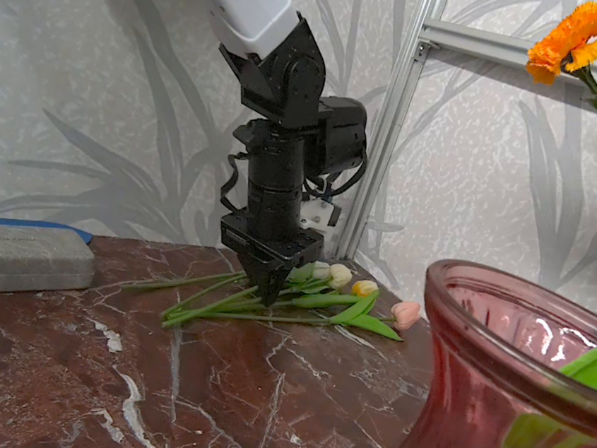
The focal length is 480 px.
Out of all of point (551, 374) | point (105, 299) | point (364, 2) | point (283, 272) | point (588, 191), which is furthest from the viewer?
point (364, 2)

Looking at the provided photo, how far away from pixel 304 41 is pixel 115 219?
421mm

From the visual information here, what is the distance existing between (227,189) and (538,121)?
45.3 cm

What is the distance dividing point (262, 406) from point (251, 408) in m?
0.01

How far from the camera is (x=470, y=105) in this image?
30.30 inches

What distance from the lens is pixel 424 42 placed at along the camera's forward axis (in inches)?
32.42

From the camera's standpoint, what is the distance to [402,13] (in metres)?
0.84

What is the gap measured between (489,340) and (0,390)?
0.36m

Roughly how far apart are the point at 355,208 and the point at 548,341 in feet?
2.41

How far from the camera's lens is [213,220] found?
80.4 centimetres

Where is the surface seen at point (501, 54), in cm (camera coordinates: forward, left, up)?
(69.8, -29.7, 22.7)

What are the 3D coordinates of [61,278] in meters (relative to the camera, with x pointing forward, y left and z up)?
(0.492, 0.226, -0.054)

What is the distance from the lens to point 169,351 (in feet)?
1.49

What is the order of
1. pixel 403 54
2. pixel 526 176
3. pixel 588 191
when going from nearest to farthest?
pixel 588 191
pixel 526 176
pixel 403 54

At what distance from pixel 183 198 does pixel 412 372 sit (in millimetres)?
427

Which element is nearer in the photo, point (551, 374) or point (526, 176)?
point (551, 374)

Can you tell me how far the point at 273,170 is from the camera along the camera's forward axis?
0.48m

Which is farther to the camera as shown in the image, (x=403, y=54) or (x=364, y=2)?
(x=403, y=54)

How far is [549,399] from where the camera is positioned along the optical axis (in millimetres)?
114

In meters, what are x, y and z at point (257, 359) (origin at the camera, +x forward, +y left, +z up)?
(0.484, 0.041, -0.132)

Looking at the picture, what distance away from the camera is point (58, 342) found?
42.0cm

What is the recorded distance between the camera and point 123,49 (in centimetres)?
66.5

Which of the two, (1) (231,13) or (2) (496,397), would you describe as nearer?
(2) (496,397)
